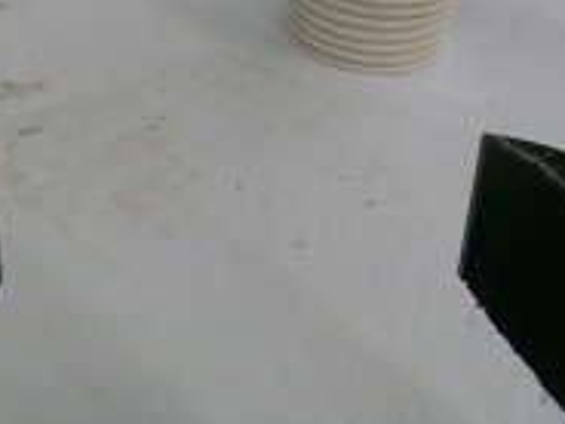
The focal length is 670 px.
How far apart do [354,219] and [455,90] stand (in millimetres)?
98

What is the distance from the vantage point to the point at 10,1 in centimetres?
31.4

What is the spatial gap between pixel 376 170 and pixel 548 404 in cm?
9.7

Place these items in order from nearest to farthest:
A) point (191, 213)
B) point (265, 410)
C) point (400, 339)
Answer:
1. point (265, 410)
2. point (400, 339)
3. point (191, 213)

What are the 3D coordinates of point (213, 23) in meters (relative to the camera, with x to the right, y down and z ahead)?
(-0.033, -0.090, 0.316)

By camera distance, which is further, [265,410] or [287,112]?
[287,112]

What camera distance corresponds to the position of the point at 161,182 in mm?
230

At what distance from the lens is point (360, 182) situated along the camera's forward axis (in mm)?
243

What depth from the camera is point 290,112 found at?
269 millimetres

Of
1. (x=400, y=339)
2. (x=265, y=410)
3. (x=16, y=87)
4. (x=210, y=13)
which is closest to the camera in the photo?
(x=265, y=410)

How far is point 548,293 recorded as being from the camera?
0.095 metres

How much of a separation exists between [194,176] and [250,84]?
0.065 m

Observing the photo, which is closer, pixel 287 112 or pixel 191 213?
pixel 191 213

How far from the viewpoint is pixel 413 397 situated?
0.182m

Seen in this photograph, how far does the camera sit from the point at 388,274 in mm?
212

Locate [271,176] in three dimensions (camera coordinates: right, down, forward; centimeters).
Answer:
(-0.5, -1.3, 24.0)

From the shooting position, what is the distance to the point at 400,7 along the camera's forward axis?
279 mm

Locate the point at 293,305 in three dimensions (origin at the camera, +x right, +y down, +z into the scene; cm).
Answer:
(0.2, 2.7, 19.8)

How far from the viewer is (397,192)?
24.2cm

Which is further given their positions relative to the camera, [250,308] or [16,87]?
[16,87]

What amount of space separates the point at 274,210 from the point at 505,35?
0.173 m

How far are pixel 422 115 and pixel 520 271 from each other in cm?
18.5
